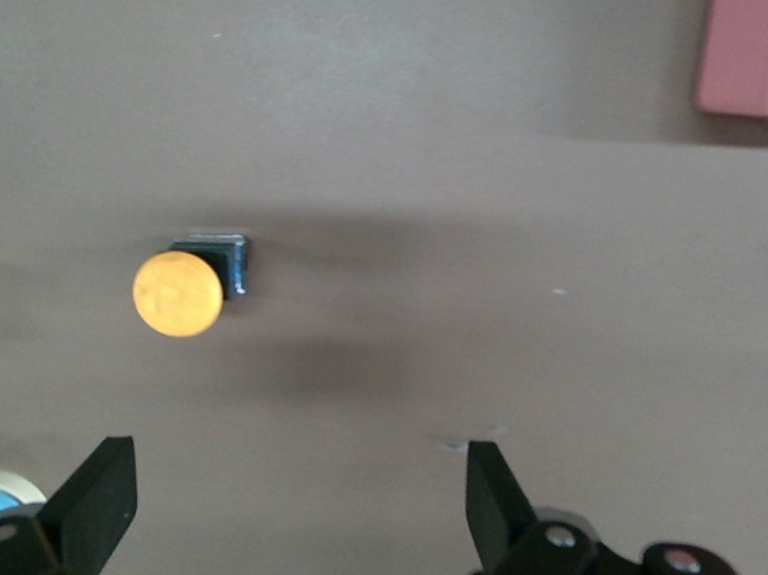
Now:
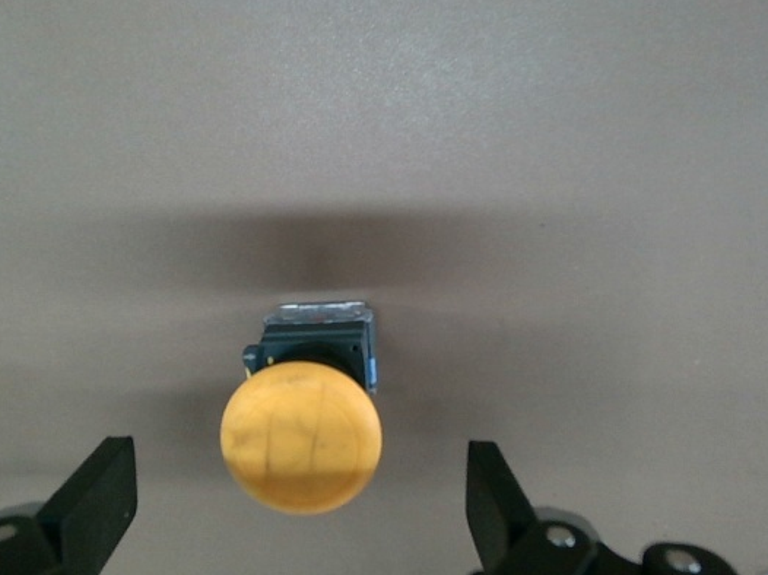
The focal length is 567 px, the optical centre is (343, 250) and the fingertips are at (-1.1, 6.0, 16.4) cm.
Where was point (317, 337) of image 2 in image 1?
[203, 249]
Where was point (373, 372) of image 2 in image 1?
[236, 273]
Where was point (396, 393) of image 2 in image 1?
[261, 295]
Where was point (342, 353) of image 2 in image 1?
[214, 258]
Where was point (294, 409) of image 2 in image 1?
[172, 276]
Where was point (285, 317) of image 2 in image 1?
[189, 239]
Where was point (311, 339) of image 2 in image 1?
[199, 249]
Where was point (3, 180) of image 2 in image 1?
[11, 142]
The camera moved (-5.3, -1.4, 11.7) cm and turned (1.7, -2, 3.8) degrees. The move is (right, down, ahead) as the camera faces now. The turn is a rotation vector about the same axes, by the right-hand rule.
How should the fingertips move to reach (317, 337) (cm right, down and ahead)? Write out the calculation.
Same point in image 1: (203, 249)
Lens distortion: small
Without the rotation = (203, 249) rotated by (-1.7, 2, -3.8) degrees = (225, 274)
Shift in x = 225 - 317 = -92 px
Pixels from centre = 225 - 343 = -118 px
Depth = (focal length * move right - pixels from centre * move ahead) / shift = (567 * (-5.3) - (-118) * 11.7) / (-92) = (-3005.1 - (-1380.6)) / (-92) = -1624.5 / (-92) = 17.7 cm
Right of the camera = (x - centre x) * depth / focal length = (317 - 343) * 17.7 / 567 = -0.8 cm
Down from the camera = (y - centre y) * depth / focal length = (337 - 250) * 17.7 / 567 = 2.7 cm
Offset = (right, down, depth) - fingertips = (-0.8, 2.7, 17.7) - (-1.1, 6.0, 16.4) = (0.3, -3.3, 1.3) cm
Between the fingers? no
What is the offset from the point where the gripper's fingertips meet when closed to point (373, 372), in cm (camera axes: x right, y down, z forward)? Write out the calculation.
Same point in image 1: (236, 273)
Lens distortion: small
Without the rotation = (236, 273) rotated by (-1.7, 2, -3.8) degrees = (258, 296)
Shift in x = 258 - 373 = -115 px
Pixels from centre = 258 - 343 = -85 px
Depth = (focal length * move right - pixels from centre * move ahead) / shift = (567 * (-5.3) - (-85) * 11.7) / (-115) = (-3005.1 - (-994.5)) / (-115) = -2010.6 / (-115) = 17.5 cm
Right of the camera = (x - centre x) * depth / focal length = (373 - 343) * 17.5 / 567 = 0.9 cm
Down from the camera = (y - centre y) * depth / focal length = (372 - 250) * 17.5 / 567 = 3.8 cm
Offset = (right, down, depth) - fingertips = (0.9, 3.8, 17.5) - (-1.1, 6.0, 16.4) = (2.0, -2.2, 1.1) cm
Between the fingers? no
